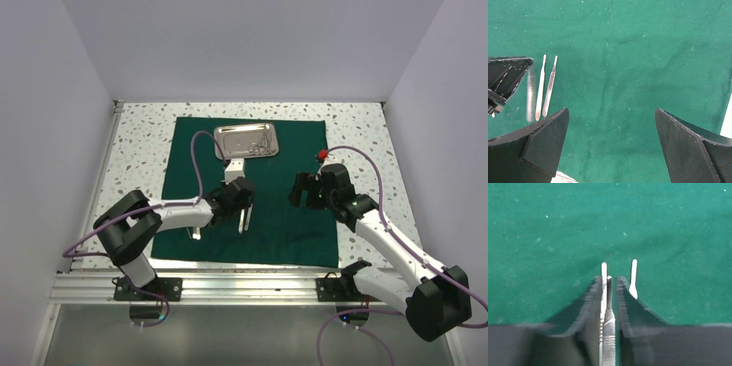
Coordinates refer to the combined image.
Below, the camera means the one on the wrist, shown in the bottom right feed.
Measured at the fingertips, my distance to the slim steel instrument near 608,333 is 1.9 in.
